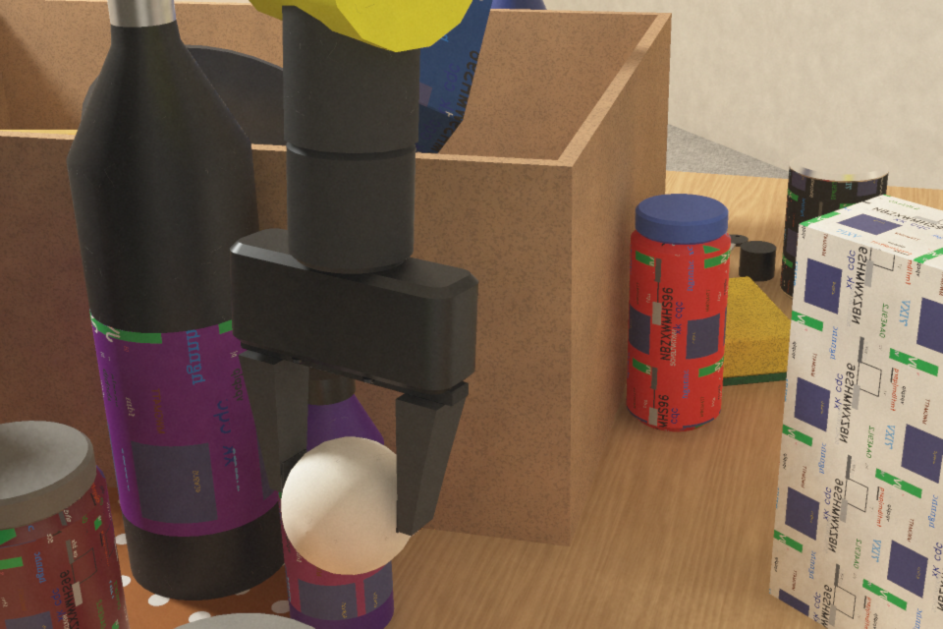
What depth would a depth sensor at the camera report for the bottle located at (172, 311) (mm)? 611 mm
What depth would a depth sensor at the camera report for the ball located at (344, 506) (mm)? 507 mm
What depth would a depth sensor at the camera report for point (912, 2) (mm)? 3515 mm
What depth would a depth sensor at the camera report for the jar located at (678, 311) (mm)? 791 mm
